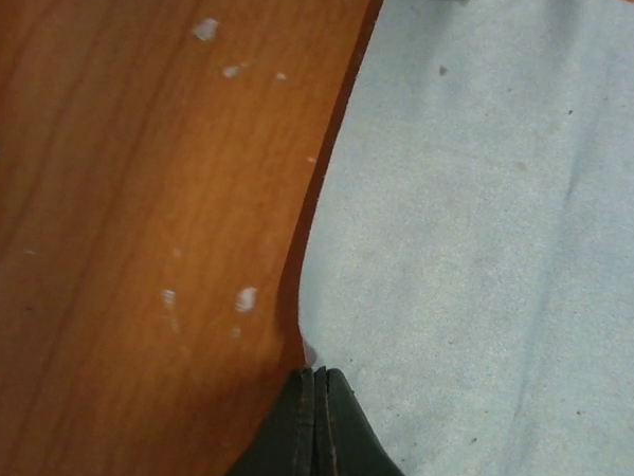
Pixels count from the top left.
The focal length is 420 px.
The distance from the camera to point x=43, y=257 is 3.8 in.
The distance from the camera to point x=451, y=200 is 4.1 in.
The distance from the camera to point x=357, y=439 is 2.4 in.
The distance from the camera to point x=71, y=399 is 3.7 in.
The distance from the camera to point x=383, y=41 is 4.2 in.
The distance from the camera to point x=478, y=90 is 4.2 in.
